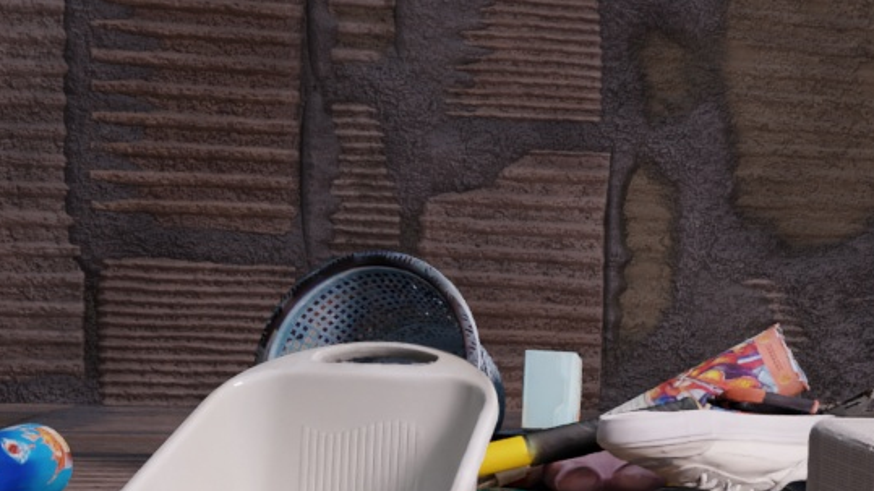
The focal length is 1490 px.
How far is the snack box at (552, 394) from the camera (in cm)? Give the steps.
Edge pixels: (548, 349), (548, 428)
Real size ≈ 7.8 cm
Size in pixels = 428 − 349 = 79 px
Distance from the camera = focal length × real size / size in pixels = 1490 × 7.8 / 79 = 147.1 cm
